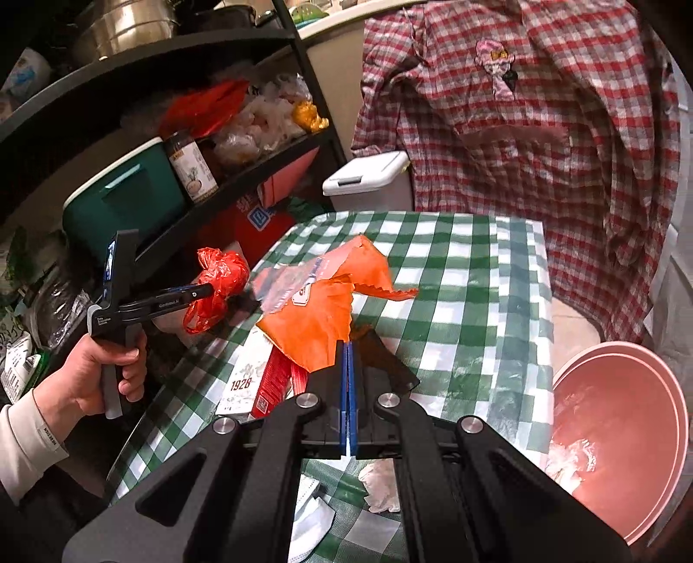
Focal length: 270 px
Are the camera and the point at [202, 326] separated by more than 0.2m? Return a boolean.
true
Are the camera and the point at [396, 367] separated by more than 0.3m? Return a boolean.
false
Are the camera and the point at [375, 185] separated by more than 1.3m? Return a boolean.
false
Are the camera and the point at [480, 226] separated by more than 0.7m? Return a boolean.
false
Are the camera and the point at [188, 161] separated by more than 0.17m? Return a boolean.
true
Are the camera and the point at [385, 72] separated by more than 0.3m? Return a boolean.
true
